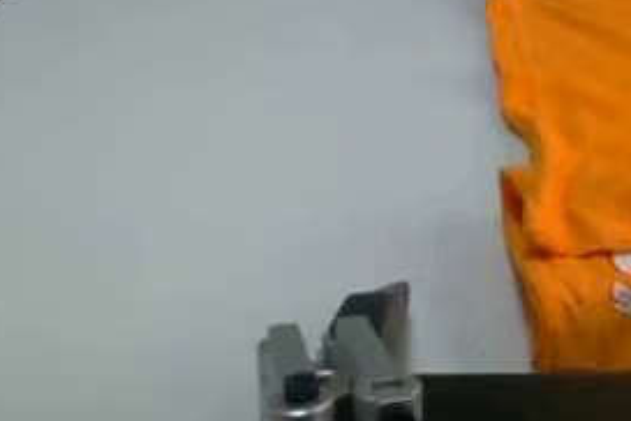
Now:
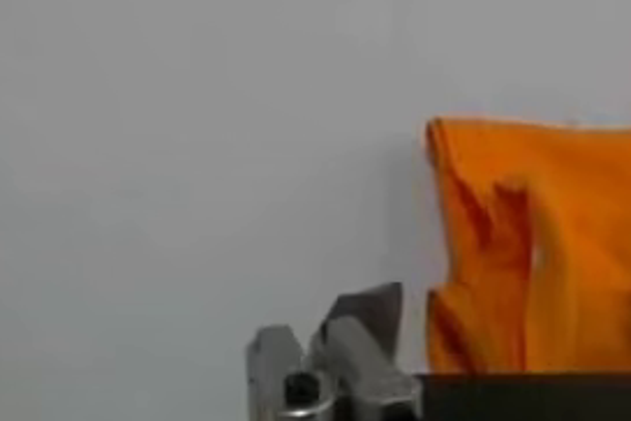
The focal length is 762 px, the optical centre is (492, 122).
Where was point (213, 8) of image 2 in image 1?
[267, 156]
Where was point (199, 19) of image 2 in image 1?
[252, 167]
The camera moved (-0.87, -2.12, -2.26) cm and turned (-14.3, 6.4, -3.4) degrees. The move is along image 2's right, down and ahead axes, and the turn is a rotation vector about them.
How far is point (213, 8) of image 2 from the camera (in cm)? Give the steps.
In image 1: (267, 156)
Lens distortion: small
Corrected for the turn = (267, 156) rotated by (14.3, -6.4, 3.4) degrees = (168, -56)
Shift in y = -56 − 8 = -64 px
Pixels from centre = -56 − 122 = -178 px
Depth = (focal length × move down − pixels from centre × move ahead) ÷ shift = (762 × (-2.12) − (-178) × (-2.26)) ÷ (-64) = (-1615.44 − 402.28) ÷ (-64) = -2017.72 ÷ (-64) = 31.5 cm
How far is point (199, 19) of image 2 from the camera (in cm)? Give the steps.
In image 1: (252, 167)
Lens distortion: small
Corrected for the turn = (252, 167) rotated by (14.3, -6.4, 3.4) degrees = (152, -45)
Shift in y = -45 − 19 = -64 px
Pixels from centre = -45 − 122 = -167 px
Depth = (focal length × move down − pixels from centre × move ahead) ÷ shift = (762 × (-2.12) − (-167) × (-2.26)) ÷ (-64) = (-1615.44 − 377.42) ÷ (-64) = -1992.86 ÷ (-64) = 31.1 cm
